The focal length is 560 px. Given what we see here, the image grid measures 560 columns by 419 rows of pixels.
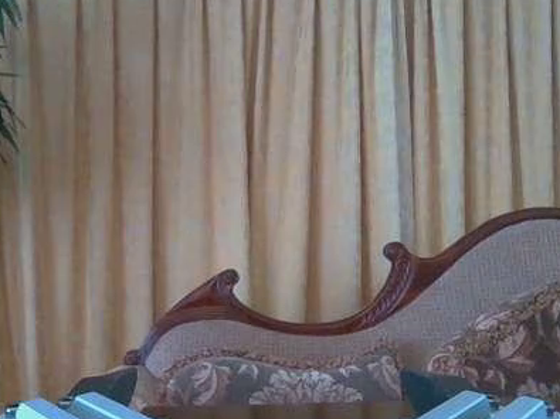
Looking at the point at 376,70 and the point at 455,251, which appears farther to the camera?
the point at 376,70

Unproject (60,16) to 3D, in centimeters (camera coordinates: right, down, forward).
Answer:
(-91.9, -80.8, 233.1)

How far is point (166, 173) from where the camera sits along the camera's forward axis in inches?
92.74

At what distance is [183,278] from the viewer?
235.1 cm

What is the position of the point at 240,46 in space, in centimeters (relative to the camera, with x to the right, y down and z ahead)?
(-17.0, -68.4, 239.1)

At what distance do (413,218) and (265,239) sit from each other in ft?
2.104

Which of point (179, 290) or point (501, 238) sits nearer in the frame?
point (501, 238)

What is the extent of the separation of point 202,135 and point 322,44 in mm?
643

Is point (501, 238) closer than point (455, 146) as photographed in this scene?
Yes

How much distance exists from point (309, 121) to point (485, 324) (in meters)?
1.140

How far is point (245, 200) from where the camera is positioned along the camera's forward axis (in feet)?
7.689

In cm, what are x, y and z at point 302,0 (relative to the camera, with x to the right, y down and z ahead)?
(9.2, -88.4, 244.5)

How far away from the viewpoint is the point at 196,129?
237.9 centimetres

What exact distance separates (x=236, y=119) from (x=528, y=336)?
4.529ft

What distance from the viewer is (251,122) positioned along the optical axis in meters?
2.397

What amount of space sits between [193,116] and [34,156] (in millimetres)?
685

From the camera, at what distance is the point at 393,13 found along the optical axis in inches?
96.82

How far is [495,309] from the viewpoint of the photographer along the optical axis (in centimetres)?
173.2

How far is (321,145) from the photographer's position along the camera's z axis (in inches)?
95.66

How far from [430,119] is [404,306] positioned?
38.35 inches

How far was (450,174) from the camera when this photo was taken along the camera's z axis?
2.476m
